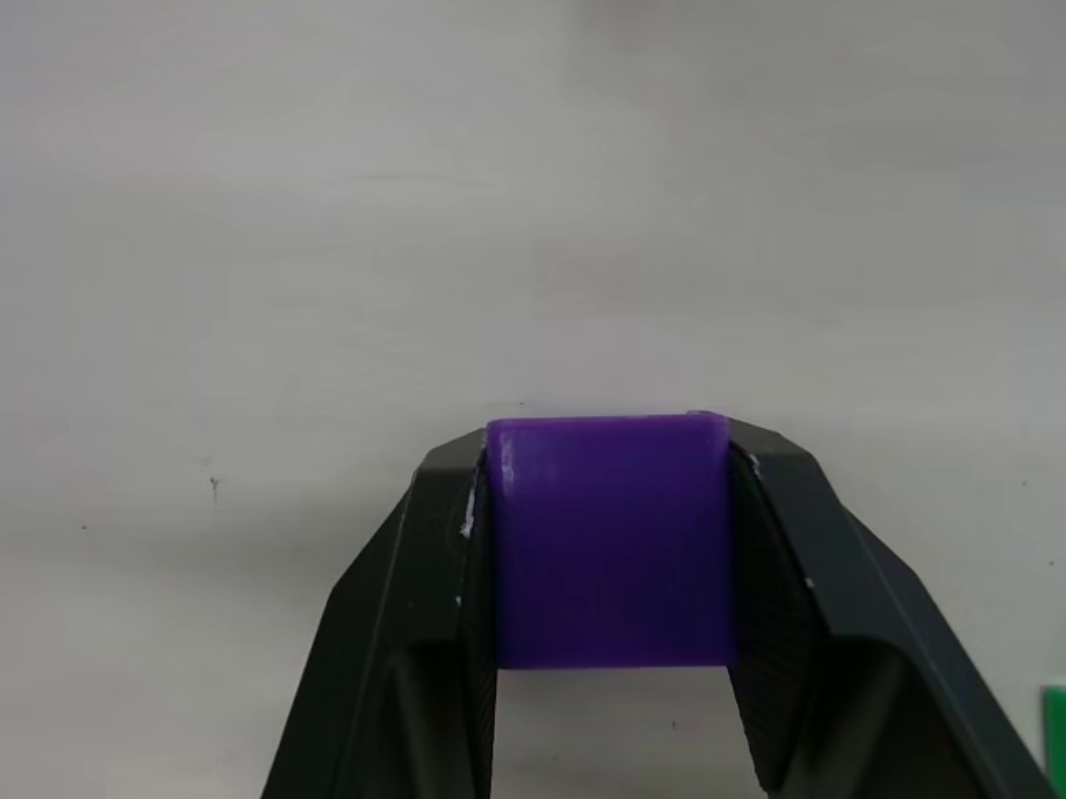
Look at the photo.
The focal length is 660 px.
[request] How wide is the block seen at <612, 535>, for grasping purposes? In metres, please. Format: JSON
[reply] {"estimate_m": 0.03}
